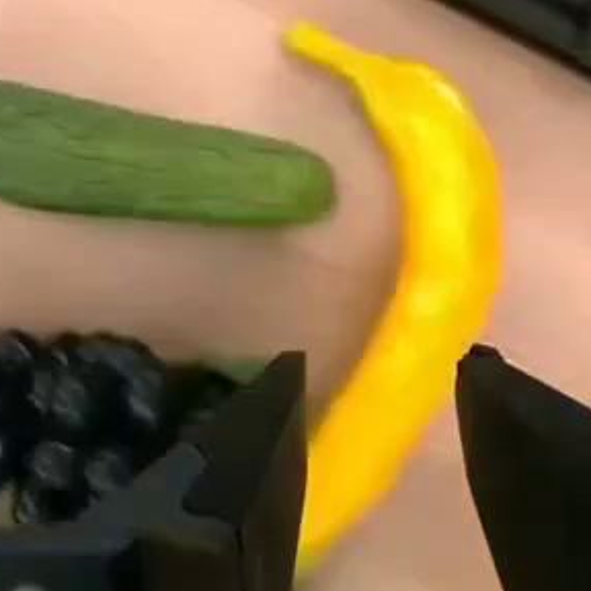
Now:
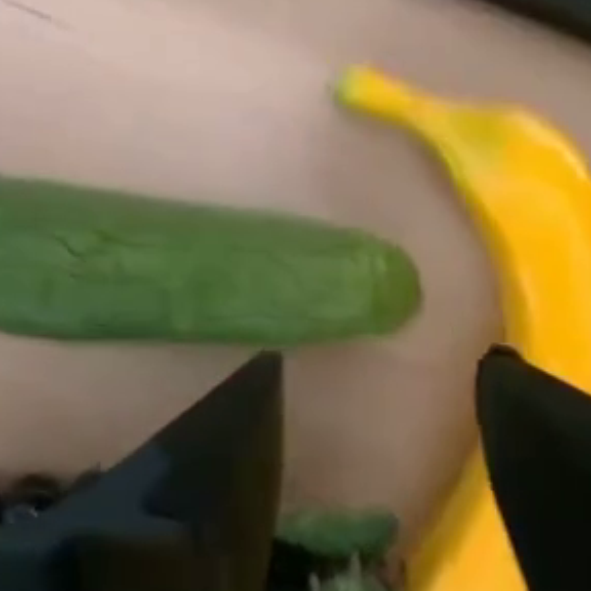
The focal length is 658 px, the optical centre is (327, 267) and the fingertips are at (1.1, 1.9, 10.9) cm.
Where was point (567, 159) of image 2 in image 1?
[455, 103]
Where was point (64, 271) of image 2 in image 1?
[62, 153]
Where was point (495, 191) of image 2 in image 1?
[401, 125]
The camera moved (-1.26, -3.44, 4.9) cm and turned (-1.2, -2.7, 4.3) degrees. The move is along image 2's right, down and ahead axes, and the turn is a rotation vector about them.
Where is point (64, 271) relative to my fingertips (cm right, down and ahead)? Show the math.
Match in image 1: (62, 153)
Lens distortion: small
With the camera's turn undone = (62, 153) rotated by (1.2, 2.7, -4.3) degrees = (88, 160)
Shift in y = 160 - 271 = -111 px
Pixels from centre = 160 - 267 = -107 px
Depth = (focal length · move down - pixels from centre · move ahead) / shift = (658 · (-3.44) - (-107) · 4.9) / (-111) = (-2263.52 - (-524.3)) / (-111) = -1739.22 / (-111) = 15.7 cm
Right of the camera = (x - centre x) · depth / focal length = (64 - 327) · 15.7 / 658 = -6.3 cm
Down from the camera = (y - centre y) · depth / focal length = (271 - 267) · 15.7 / 658 = 0.1 cm
From the fingertips = (right, down, depth) - fingertips = (-6.3, 0.1, 15.7) - (1.1, 1.9, 10.9) = (-7.4, -1.8, 4.8) cm
Between the fingers? no
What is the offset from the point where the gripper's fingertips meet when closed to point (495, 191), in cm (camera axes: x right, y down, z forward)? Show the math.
Match in image 1: (401, 125)
Lens distortion: small
With the camera's turn undone = (401, 125) rotated by (1.2, 2.7, -4.3) degrees = (421, 103)
Shift in y = 103 - 191 = -88 px
Pixels from centre = 103 - 267 = -164 px
Depth = (focal length · move down - pixels from centre · move ahead) / shift = (658 · (-3.44) - (-164) · 4.9) / (-88) = (-2263.52 - (-803.6)) / (-88) = -1459.92 / (-88) = 16.6 cm
Right of the camera = (x - centre x) · depth / focal length = (495 - 327) · 16.6 / 658 = 4.2 cm
Down from the camera = (y - centre y) · depth / focal length = (191 - 267) · 16.6 / 658 = -1.9 cm
From the fingertips = (right, down, depth) - fingertips = (4.2, -1.9, 16.6) - (1.1, 1.9, 10.9) = (3.1, -3.8, 5.7) cm
Between the fingers? no
